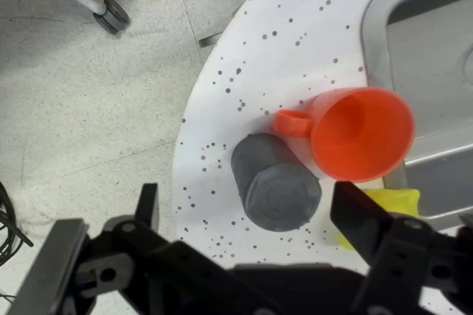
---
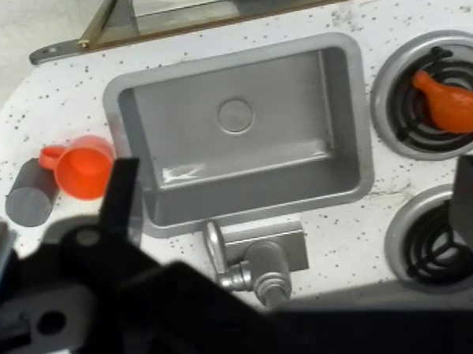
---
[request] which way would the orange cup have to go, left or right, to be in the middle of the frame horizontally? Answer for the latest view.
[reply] Right
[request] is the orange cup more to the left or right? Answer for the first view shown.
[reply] Right
